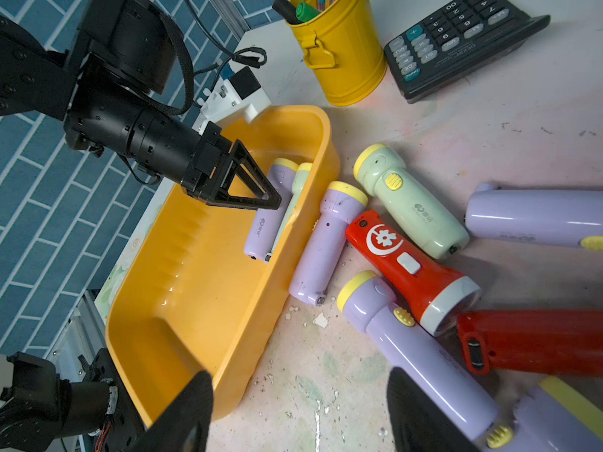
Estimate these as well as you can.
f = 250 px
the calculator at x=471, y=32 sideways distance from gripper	right by 18.7 centimetres
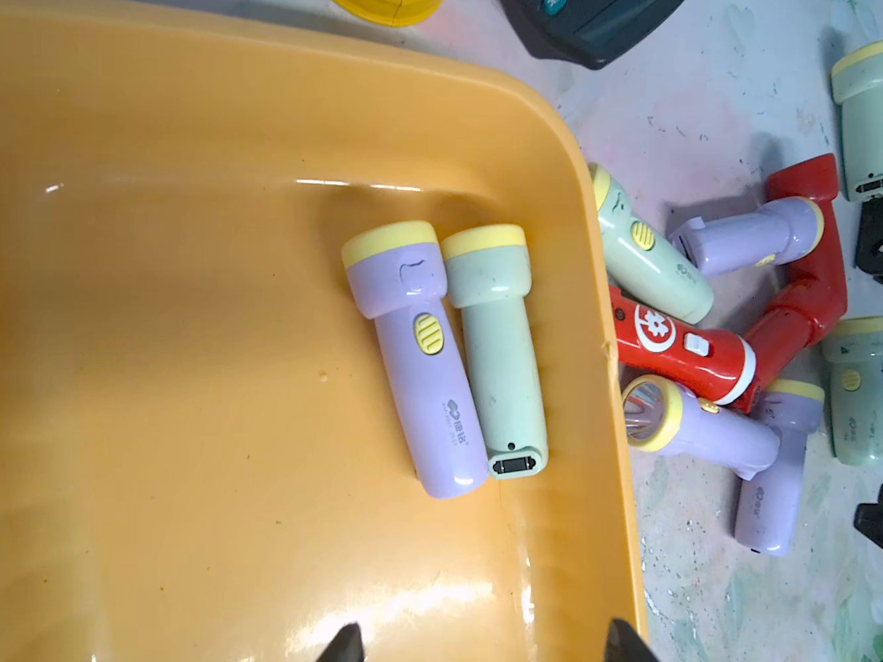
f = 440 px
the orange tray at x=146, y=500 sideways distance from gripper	left by 14.3 centimetres
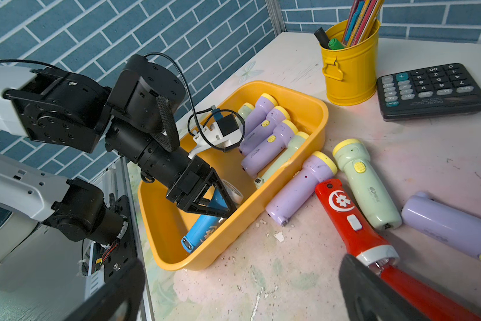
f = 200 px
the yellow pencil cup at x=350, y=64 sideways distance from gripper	right by 19.1 centimetres
